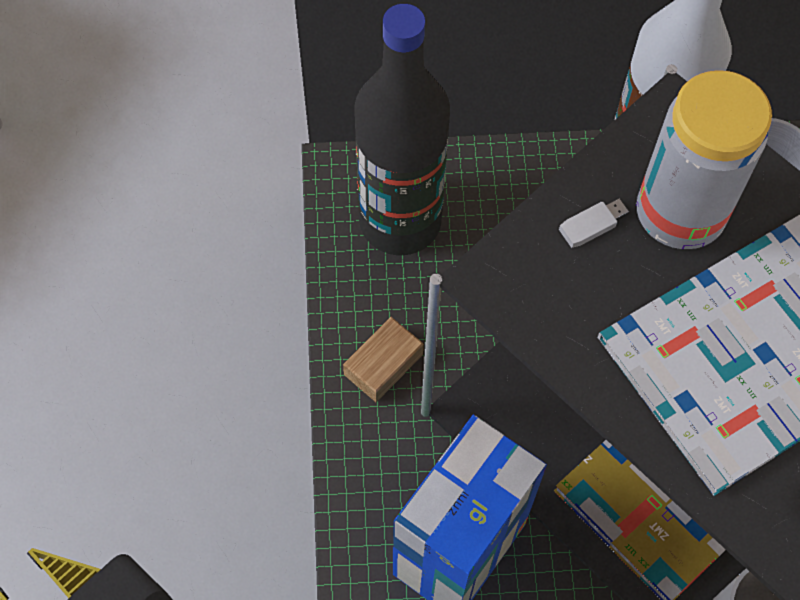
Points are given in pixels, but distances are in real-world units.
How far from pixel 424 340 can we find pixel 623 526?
9.32 inches

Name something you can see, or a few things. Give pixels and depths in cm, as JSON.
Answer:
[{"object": "block", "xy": [383, 359], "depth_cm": 113.5}, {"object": "jar", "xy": [703, 158], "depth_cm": 80.7}]

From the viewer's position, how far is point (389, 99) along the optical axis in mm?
1009

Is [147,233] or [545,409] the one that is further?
[147,233]

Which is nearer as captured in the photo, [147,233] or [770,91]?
[770,91]

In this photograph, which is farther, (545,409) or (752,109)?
(545,409)

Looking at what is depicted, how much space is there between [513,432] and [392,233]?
204 millimetres

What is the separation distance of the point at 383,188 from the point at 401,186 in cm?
1.8

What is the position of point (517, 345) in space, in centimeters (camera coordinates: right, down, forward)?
(7.8, 3.0, 88.1)

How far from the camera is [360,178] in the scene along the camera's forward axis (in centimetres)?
112.3

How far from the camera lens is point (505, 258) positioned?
2.977 ft

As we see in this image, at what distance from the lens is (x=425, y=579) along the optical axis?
102.0 cm

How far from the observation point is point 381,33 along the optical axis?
1.621m

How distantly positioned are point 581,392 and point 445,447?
0.284 metres

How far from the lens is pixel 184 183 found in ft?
6.408

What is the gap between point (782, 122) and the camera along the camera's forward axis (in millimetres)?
1166

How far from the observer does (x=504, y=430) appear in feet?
3.713

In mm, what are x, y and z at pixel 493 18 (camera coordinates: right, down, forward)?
(113, -341, 1607)
